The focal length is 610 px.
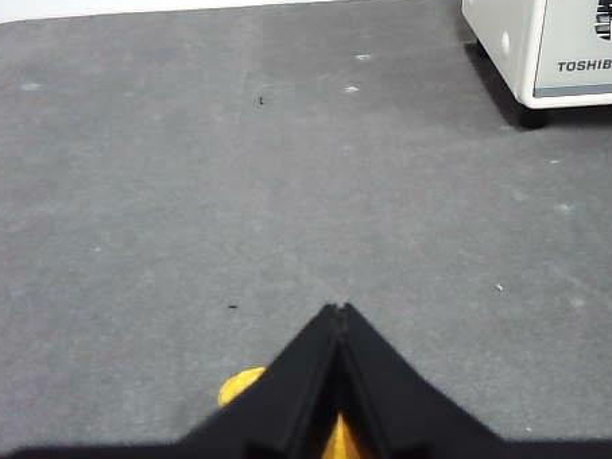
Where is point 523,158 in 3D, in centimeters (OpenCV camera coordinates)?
(14.4, -4.7, 39.8)

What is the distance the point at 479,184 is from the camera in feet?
1.242

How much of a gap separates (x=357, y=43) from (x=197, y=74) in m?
0.161

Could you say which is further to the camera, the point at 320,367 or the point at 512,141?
the point at 512,141

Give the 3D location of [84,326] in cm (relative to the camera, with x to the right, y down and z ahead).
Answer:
(-10.8, 4.7, 30.8)

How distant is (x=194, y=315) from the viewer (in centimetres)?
30.7

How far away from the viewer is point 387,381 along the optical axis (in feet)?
0.312

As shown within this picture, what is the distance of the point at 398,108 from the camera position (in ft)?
1.556

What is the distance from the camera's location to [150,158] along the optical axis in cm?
43.9

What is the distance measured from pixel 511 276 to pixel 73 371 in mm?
214

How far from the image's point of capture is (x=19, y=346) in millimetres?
301

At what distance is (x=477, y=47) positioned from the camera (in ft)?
1.836

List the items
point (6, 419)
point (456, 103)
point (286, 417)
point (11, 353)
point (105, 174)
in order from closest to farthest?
1. point (286, 417)
2. point (6, 419)
3. point (11, 353)
4. point (105, 174)
5. point (456, 103)

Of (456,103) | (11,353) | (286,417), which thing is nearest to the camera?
(286,417)

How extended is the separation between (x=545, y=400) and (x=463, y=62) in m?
0.366

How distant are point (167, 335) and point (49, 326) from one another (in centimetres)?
6.1

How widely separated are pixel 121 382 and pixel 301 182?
0.173 metres

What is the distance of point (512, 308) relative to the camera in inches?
11.44

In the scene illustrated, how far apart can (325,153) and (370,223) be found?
0.297ft

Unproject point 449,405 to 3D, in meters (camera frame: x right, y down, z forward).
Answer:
(0.020, 0.025, 0.087)

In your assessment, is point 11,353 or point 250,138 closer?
point 11,353

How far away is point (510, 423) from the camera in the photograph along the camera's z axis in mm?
241

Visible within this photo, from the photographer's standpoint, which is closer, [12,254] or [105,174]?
[12,254]
